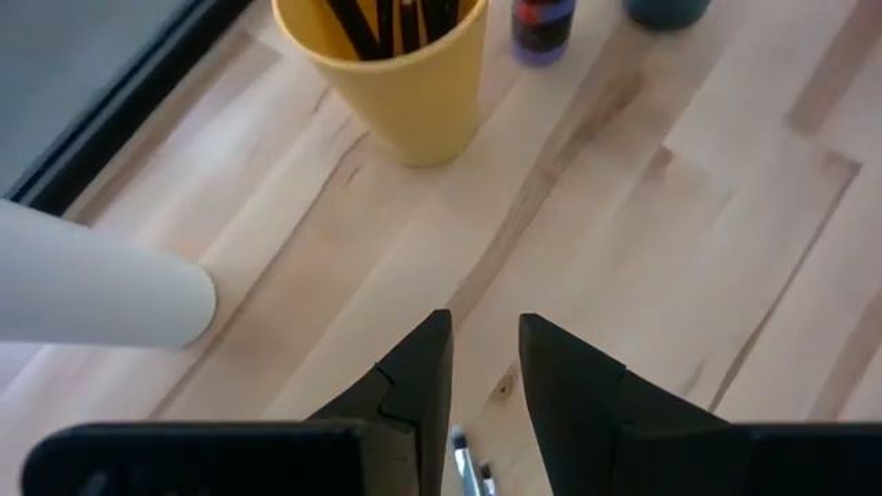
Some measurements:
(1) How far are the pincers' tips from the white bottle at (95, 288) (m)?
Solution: 0.163 m.
